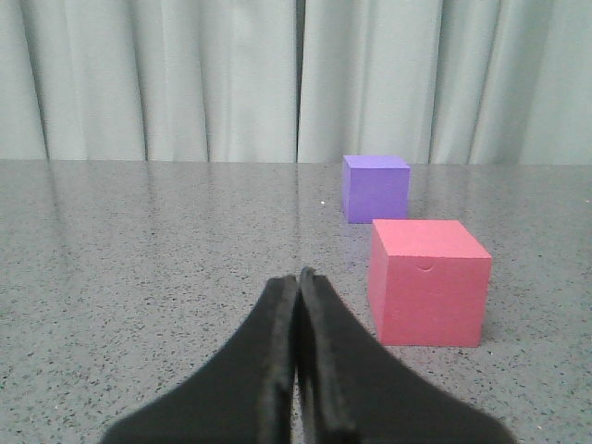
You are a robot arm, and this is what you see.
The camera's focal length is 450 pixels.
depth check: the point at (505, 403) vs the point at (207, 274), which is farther the point at (207, 274)
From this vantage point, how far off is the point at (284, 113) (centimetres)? 70.0 centimetres
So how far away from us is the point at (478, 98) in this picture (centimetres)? 70.1 centimetres
